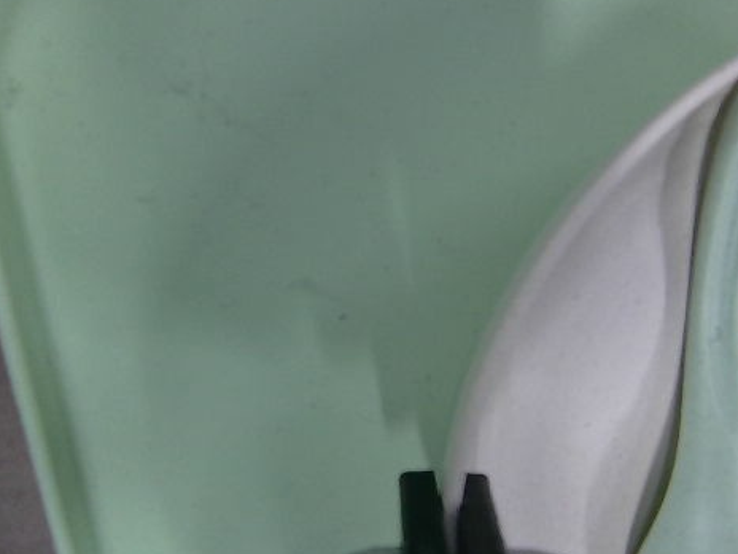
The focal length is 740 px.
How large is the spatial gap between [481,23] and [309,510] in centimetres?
11.8

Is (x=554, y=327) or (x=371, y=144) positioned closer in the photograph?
(x=371, y=144)

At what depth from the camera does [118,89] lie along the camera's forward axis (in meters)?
0.14

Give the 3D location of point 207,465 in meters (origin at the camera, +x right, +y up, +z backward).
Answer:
(-0.036, -0.042, -0.163)

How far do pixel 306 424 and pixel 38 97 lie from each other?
0.09m

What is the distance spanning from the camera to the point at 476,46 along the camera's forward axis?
0.530 feet

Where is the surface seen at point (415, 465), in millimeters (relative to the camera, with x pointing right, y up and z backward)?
(12, -46, -181)

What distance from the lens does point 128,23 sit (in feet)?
0.45

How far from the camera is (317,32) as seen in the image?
0.15 m

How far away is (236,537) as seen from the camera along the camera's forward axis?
0.17m

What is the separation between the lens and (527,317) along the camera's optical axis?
178 mm

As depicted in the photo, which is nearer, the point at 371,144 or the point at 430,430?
the point at 371,144

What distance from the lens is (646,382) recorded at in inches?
7.56

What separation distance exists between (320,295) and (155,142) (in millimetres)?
47

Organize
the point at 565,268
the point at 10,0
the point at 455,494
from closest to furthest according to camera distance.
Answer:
the point at 10,0 < the point at 455,494 < the point at 565,268

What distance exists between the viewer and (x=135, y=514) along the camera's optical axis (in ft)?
0.53

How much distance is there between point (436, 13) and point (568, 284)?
7.1cm
